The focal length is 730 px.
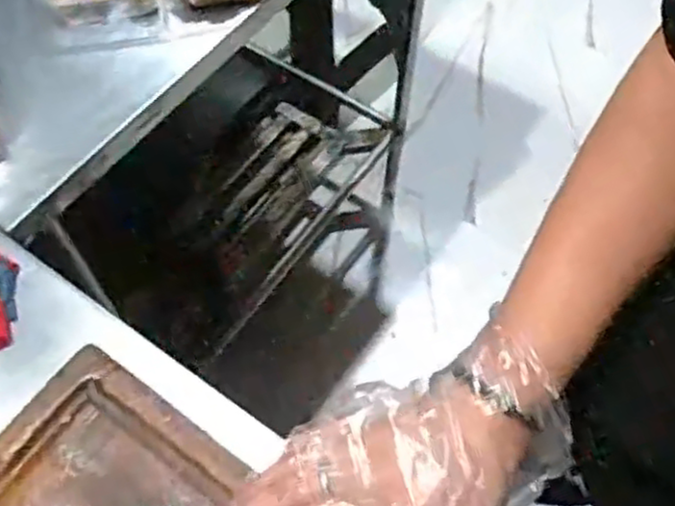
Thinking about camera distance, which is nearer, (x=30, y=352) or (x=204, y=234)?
(x=30, y=352)

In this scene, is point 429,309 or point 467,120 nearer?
point 429,309

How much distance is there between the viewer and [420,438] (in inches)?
14.67

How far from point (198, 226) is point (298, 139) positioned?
0.238 m

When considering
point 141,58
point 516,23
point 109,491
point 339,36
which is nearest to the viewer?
point 109,491

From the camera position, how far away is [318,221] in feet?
4.437

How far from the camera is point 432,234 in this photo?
1.389m

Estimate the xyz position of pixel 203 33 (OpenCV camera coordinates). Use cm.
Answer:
(-11.6, -19.1, 62.6)

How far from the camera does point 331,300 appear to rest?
1.407m

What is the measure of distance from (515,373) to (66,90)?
45.5 centimetres

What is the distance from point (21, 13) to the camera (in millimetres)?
640

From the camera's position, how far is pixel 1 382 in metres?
0.476

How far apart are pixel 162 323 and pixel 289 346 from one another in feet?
0.824

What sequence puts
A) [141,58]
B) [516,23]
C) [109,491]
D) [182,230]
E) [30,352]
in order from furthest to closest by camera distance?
[516,23] > [182,230] > [141,58] > [30,352] > [109,491]

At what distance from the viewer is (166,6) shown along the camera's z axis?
625 millimetres

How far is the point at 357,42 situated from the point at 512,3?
1.648 ft

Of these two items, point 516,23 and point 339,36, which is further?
point 516,23

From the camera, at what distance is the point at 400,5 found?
1.630m

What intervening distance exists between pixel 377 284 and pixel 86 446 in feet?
3.427

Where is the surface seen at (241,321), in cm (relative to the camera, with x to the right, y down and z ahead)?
(-17.5, 12.6, 133.2)

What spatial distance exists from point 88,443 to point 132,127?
28.0 cm

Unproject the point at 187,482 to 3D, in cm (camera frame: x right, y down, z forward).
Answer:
(-8.2, 12.6, 40.2)

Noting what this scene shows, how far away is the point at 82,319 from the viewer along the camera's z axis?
1.657 ft
